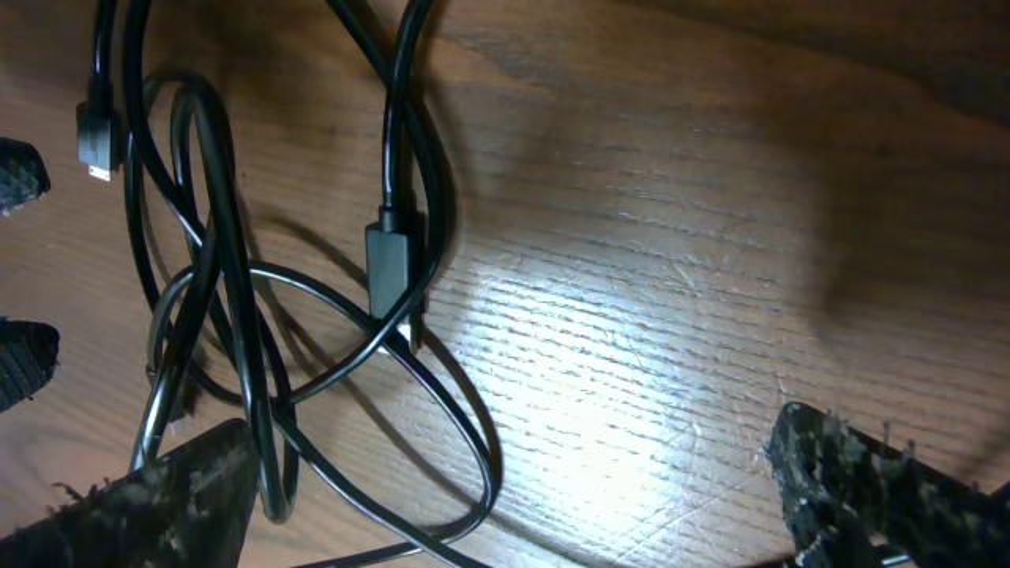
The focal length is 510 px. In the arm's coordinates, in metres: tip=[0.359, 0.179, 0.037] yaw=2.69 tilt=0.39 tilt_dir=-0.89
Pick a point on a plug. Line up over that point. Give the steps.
Plug: at (395, 237)
Spot straight below the gripper: (560, 370)
Offset right in the picture: about -0.043 m
Offset up in the picture: about 0.035 m
Picture right, in the arm's axes = (cos(yaw), sin(yaw)) = (cos(2.69), sin(2.69)) = (-0.900, 0.436)
Picture up, in the arm's axes = (-sin(yaw), cos(yaw)) = (-0.436, -0.900)
Move = offset right * picture right + offset up * picture up = -0.043 * (-0.900, 0.436) + 0.035 * (-0.436, -0.900) = (0.023, -0.050) m
Goal = tip + move = (0.359, 0.179) + (0.023, -0.050) = (0.382, 0.129) m
Distance to move = sqrt(0.023^2 + (-0.050)^2) = 0.055 m
Lined up already (within 0.02 m)? 0.055 >= 0.02, so no
